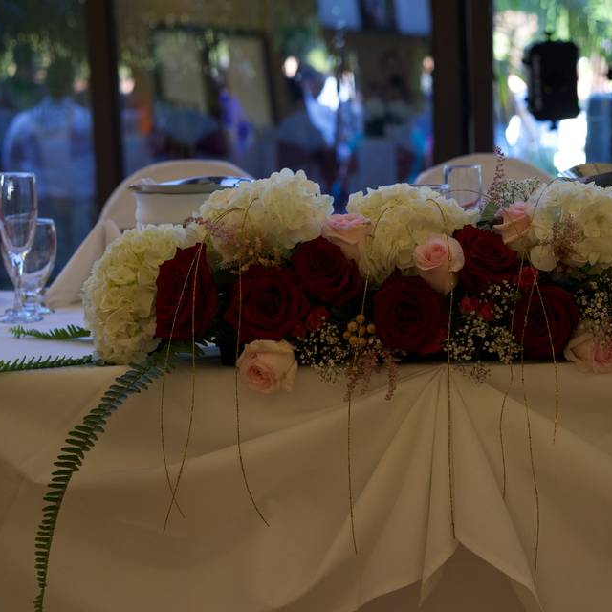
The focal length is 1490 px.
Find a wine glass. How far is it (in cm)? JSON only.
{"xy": [17, 233], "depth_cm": 223.5}
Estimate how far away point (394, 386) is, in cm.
163.2
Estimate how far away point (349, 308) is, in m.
1.687
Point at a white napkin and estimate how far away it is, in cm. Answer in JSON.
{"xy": [81, 265], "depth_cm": 240.3}
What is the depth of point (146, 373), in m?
1.684
